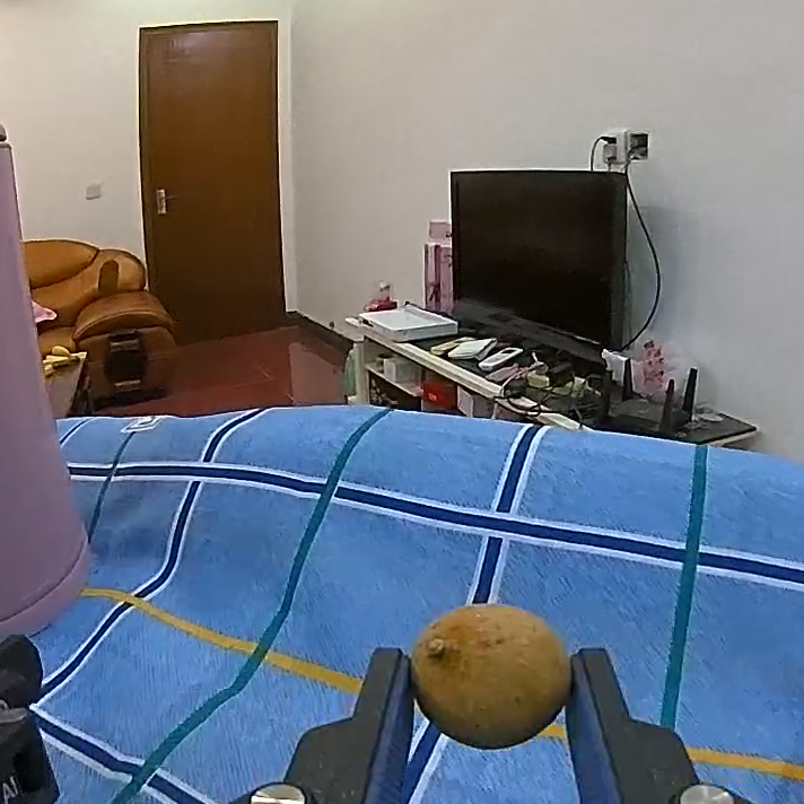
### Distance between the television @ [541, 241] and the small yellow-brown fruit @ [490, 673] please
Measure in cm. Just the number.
184.3

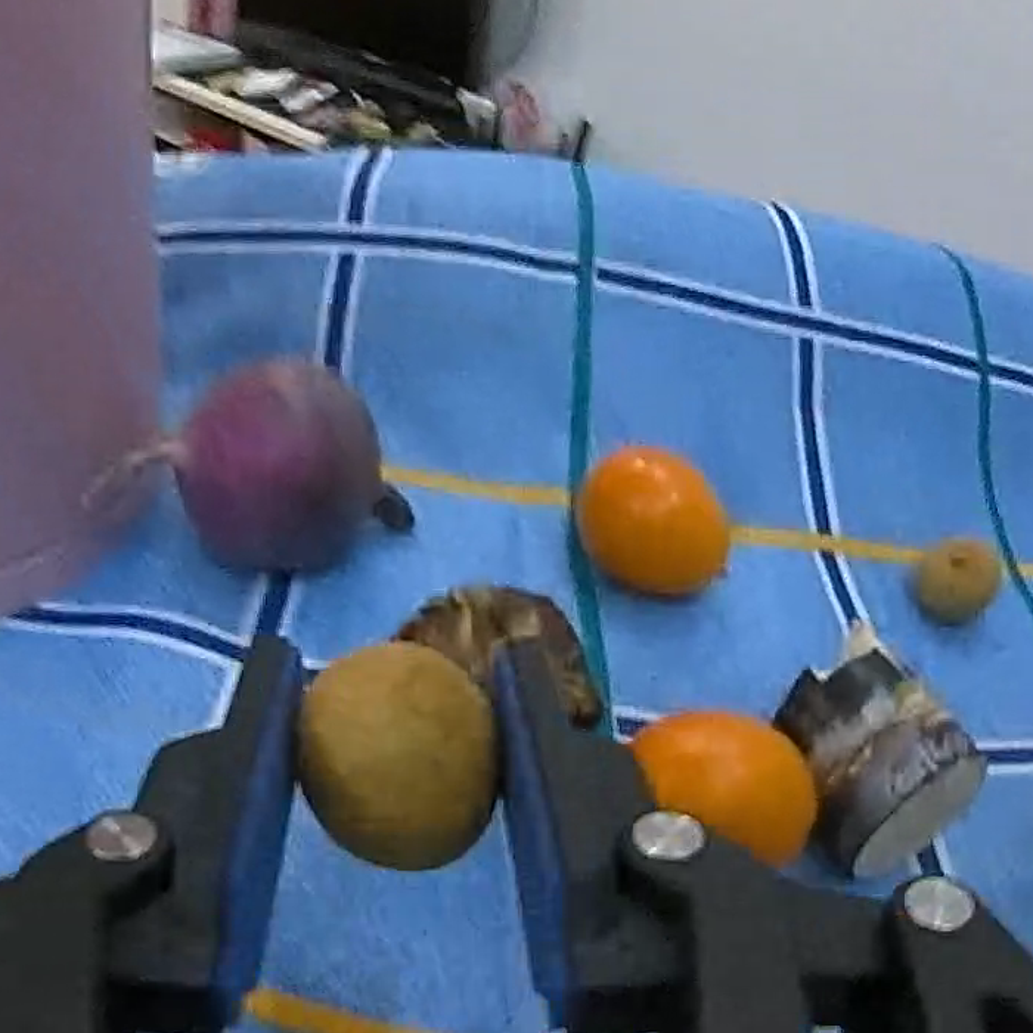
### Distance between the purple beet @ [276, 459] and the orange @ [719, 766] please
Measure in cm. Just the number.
11.5

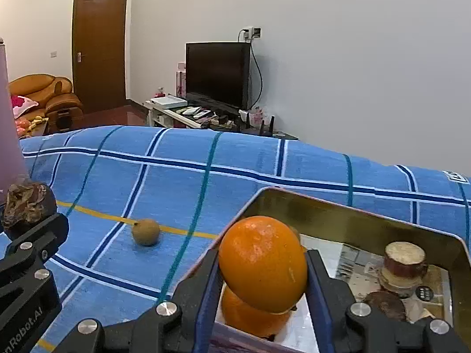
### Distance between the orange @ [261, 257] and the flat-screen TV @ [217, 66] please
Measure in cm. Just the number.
190.6

